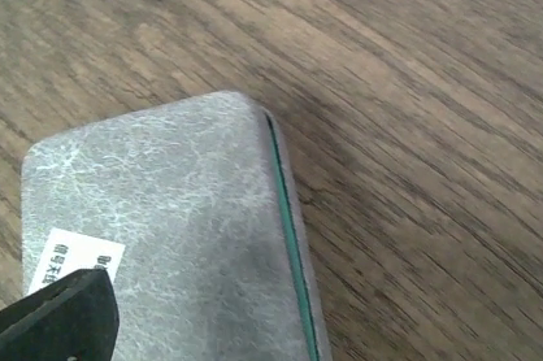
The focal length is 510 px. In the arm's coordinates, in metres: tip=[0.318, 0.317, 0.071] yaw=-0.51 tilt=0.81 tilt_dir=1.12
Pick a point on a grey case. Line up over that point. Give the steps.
Grey case: at (183, 182)
Going straight down, the gripper lands at: (359, 305)
Error right in the picture ~ -0.043 m
Error up in the picture ~ 0.028 m
Picture right, in the arm's axes = (cos(yaw), sin(yaw)) = (cos(-0.51), sin(-0.51)) = (0.873, -0.488)
Picture up, in the arm's axes = (-sin(yaw), cos(yaw)) = (0.488, 0.873)
Move = error right * picture right + error up * picture up = -0.043 * (0.873, -0.488) + 0.028 * (0.488, 0.873) = (-0.024, 0.045) m
Goal = tip + move = (0.318, 0.317) + (-0.024, 0.045) = (0.294, 0.362) m
Distance to move = sqrt((-0.024)**2 + 0.045**2) = 0.051 m
Lined up before moving (within 0.02 m)? 0.051 >= 0.02, so no
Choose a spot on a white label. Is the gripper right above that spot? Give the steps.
White label: at (69, 252)
Going straight down, the gripper lands at: (359, 305)
Error right in the picture ~ -0.070 m
Error up in the picture ~ 0.011 m
Picture right, in the arm's axes = (cos(yaw), sin(yaw)) = (cos(-0.51), sin(-0.51)) = (0.873, -0.488)
Picture up, in the arm's axes = (-sin(yaw), cos(yaw)) = (0.488, 0.873)
Move = error right * picture right + error up * picture up = -0.070 * (0.873, -0.488) + 0.011 * (0.488, 0.873) = (-0.056, 0.044) m
Goal = tip + move = (0.318, 0.317) + (-0.056, 0.044) = (0.262, 0.361) m
Distance to move = sqrt((-0.056)**2 + 0.044**2) = 0.071 m
Lined up (within 0.02 m)? 0.071 >= 0.02, so no
